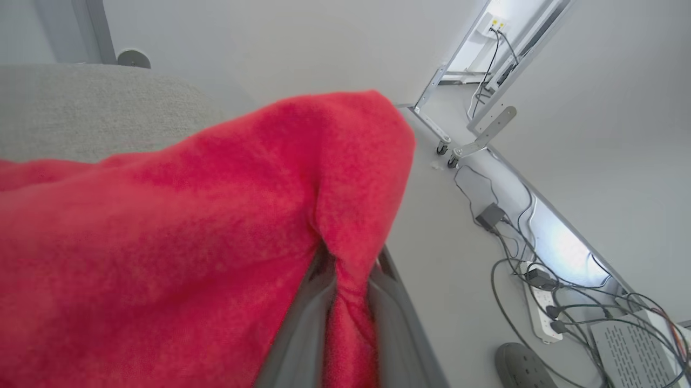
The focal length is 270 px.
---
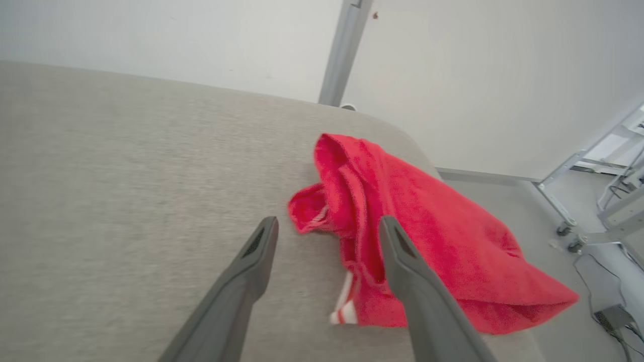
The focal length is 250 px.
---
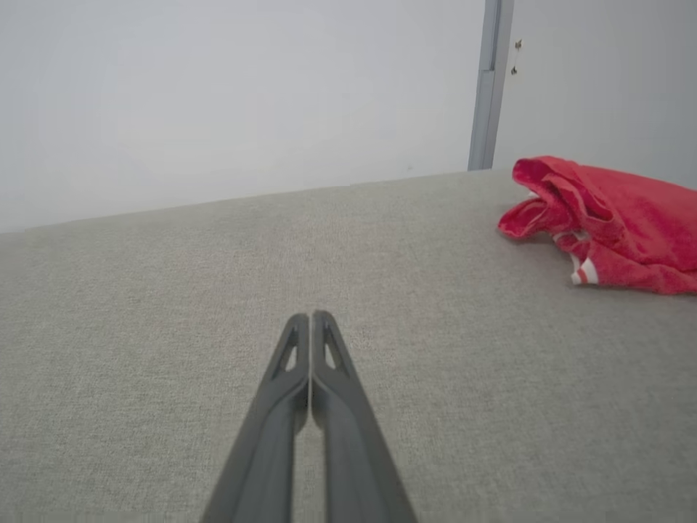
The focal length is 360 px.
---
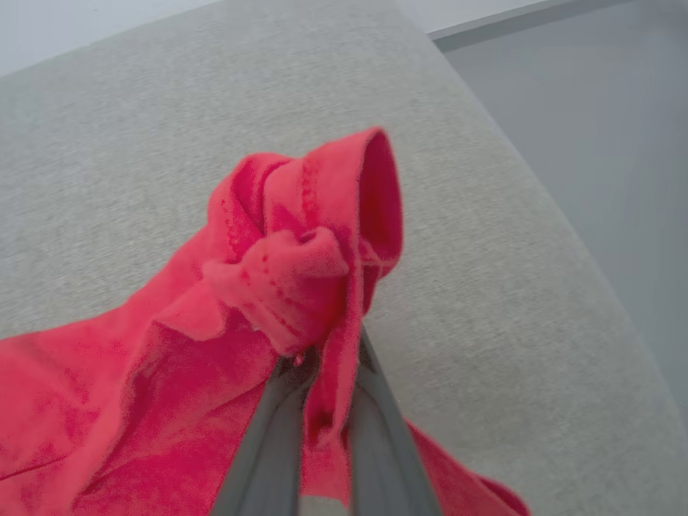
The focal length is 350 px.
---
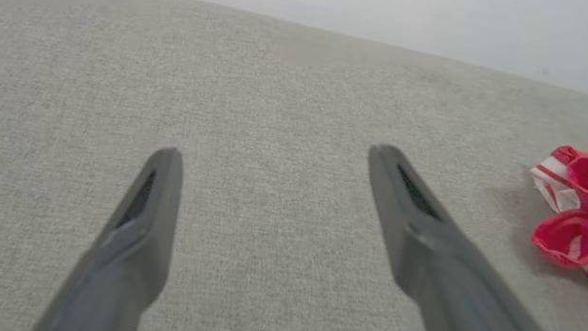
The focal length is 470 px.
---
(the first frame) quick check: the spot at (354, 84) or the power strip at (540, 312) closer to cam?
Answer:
The power strip at (540, 312).
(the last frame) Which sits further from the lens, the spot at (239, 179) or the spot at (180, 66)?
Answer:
The spot at (180, 66).
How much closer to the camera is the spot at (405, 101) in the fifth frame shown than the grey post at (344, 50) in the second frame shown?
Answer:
6.5 cm.
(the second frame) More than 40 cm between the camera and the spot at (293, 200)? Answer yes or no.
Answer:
No.
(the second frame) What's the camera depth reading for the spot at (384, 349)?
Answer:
15.5 cm.
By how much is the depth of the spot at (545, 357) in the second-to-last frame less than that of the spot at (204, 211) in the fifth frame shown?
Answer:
7.1 cm.
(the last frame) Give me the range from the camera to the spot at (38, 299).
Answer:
20.0 cm.
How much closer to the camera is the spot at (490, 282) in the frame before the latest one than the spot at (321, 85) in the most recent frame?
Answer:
18.0 cm.
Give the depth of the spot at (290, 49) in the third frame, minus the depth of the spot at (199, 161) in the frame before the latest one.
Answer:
29.9 cm.
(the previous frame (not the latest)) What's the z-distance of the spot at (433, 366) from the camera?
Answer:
18.0 cm.
